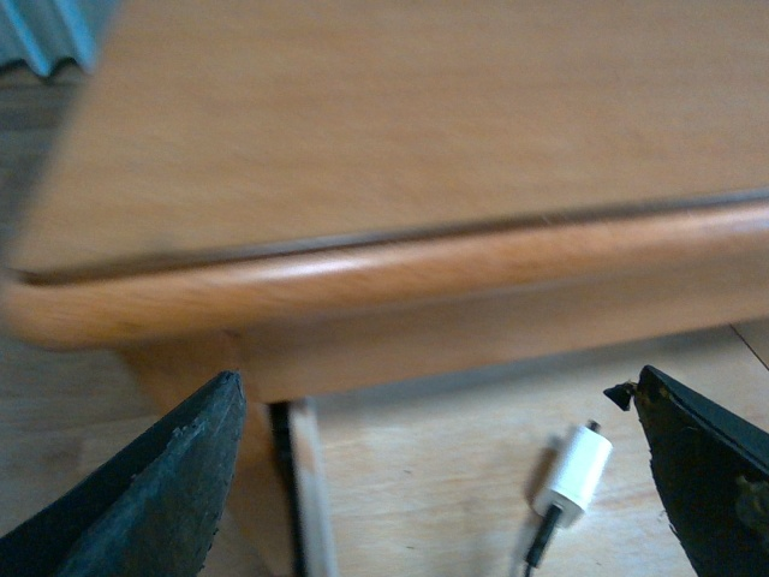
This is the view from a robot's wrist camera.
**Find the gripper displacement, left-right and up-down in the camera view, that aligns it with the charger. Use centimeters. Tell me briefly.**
Roughly 8.9 cm to the right and 16.0 cm down.

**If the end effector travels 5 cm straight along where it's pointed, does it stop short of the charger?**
Yes

